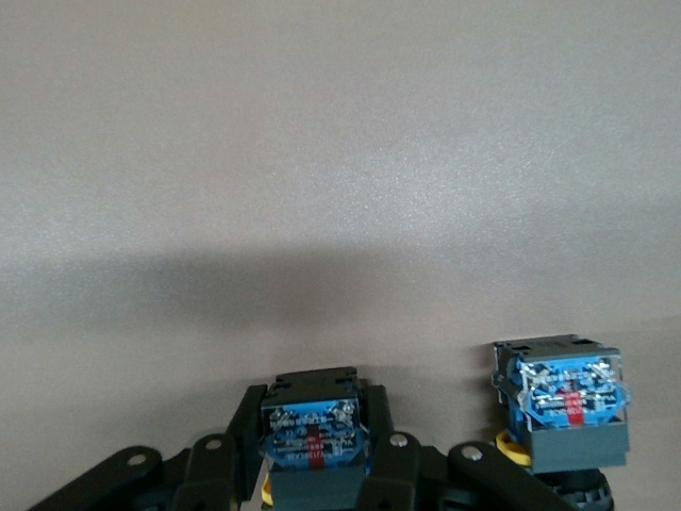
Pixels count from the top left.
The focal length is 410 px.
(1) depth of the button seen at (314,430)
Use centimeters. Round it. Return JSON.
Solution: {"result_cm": 13}
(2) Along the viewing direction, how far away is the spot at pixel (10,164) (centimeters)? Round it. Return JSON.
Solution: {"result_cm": 16}
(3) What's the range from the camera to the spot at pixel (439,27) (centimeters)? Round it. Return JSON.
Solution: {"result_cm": 15}
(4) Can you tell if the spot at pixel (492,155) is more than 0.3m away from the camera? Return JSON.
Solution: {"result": false}
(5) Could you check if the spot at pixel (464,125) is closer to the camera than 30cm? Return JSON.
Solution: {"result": true}
